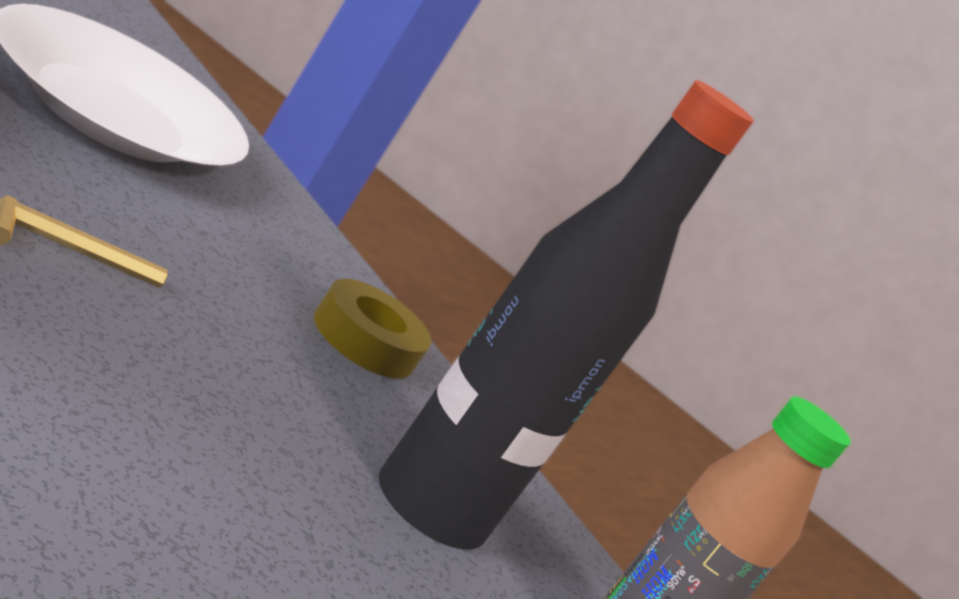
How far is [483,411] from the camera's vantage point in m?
0.621

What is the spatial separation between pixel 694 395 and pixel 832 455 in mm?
3124

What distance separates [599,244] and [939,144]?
9.769 feet

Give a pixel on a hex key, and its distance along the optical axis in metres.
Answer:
(76, 241), 0.671 metres

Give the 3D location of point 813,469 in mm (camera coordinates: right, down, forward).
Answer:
(136, 70, 581)

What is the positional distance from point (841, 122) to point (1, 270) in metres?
3.047

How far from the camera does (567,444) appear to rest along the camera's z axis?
306.3 centimetres

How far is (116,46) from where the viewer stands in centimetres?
88.7

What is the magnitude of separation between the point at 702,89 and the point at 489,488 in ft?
0.649

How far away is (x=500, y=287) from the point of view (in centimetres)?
365.5

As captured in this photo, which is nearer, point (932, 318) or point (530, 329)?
point (530, 329)

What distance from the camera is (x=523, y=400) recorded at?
61.5 centimetres

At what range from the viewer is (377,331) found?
74.8 centimetres

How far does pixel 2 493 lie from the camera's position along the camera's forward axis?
49.9 cm

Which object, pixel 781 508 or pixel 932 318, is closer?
pixel 781 508

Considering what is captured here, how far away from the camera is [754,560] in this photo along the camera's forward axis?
1.918ft

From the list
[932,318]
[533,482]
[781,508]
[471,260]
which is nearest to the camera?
[781,508]

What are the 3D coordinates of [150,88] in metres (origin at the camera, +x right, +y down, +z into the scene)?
(-0.204, -0.131, 0.885)
